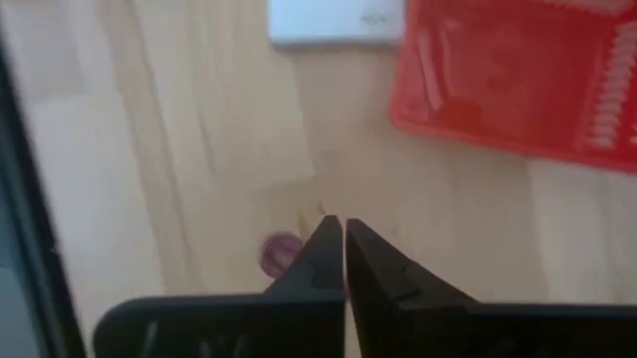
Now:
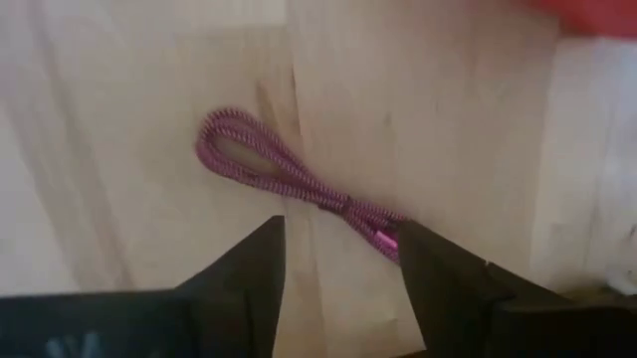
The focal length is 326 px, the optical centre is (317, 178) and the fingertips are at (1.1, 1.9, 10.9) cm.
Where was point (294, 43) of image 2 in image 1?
[320, 185]
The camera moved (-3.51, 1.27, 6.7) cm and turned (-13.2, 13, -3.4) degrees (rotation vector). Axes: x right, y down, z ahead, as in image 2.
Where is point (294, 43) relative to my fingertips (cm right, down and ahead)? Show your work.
Same point in image 1: (320, 185)
Lens distortion: small
Without the rotation = (320, 185) rotated by (13.2, -13, 3.4) degrees = (246, 106)
Shift in y = 106 − 43 = 63 px
Pixels from centre = 106 − 178 = -72 px
Depth = (focal length × move down − pixels from centre × move ahead) / shift = (326 × 1.27 − (-72) × 6.7) / 63 = (414.02 − (-482.4)) / 63 = 896.42 / 63 = 14.2 cm
Right of the camera = (x − centre x) × depth / focal length = (294 − 317) × 14.2 / 326 = -1.0 cm
Down from the camera = (y − centre y) × depth / focal length = (43 − 178) × 14.2 / 326 = -5.9 cm
From the fingertips = (right, down, depth) − fingertips = (-1.0, -5.9, 14.2) − (1.1, 1.9, 10.9) = (-2.1, -7.8, 3.3) cm
Between the fingers? no
